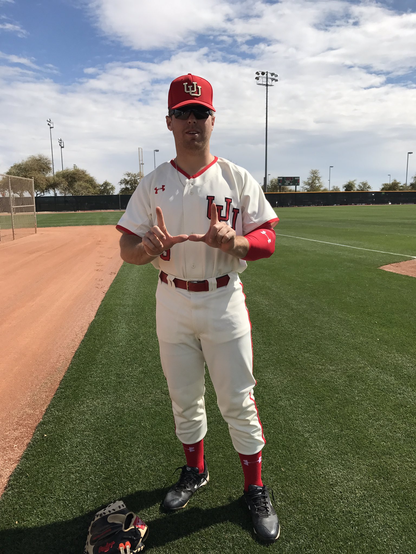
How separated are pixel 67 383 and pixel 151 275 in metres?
4.49

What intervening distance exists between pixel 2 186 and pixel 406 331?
1358 cm

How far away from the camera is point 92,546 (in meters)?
1.80

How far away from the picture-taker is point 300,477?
227cm

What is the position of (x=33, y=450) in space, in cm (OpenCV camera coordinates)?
(-119, 119, 257)

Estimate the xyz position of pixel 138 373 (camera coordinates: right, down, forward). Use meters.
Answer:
(-0.67, 0.92, 3.59)

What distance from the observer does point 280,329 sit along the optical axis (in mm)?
4605

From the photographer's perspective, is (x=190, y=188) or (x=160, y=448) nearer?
(x=190, y=188)

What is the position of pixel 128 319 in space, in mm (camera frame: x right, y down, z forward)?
(-1086, 578, 5152)

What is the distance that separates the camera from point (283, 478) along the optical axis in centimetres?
227

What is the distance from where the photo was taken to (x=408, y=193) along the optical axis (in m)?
45.6

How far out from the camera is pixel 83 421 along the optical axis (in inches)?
113

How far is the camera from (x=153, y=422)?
111 inches

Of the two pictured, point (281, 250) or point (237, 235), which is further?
point (281, 250)

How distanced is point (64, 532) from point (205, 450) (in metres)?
0.95

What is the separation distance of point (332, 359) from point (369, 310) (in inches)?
69.0

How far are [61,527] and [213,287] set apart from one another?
149cm

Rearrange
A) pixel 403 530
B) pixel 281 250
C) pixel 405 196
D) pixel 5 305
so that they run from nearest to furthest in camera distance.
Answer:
pixel 403 530
pixel 5 305
pixel 281 250
pixel 405 196

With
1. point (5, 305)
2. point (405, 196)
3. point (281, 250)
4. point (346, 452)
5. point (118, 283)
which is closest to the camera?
point (346, 452)

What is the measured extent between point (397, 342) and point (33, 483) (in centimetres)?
372

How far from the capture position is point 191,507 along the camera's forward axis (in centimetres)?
212

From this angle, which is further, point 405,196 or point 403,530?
point 405,196

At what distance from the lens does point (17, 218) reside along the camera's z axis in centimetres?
1481
